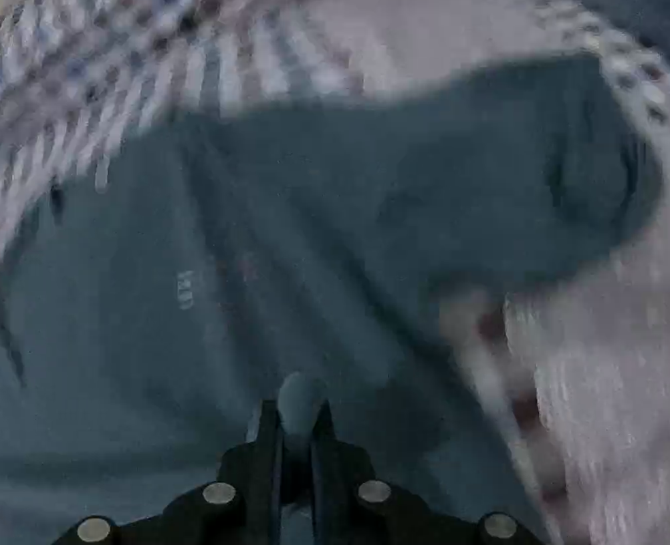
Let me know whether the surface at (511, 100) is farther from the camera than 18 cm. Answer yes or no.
yes
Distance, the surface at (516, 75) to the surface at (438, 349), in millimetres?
about 213 mm
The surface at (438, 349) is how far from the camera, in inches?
about 7.3 in
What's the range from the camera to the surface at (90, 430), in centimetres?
about 21.0 cm
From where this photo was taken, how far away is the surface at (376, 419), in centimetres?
about 17.5 cm
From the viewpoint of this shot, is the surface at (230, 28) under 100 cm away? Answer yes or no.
yes
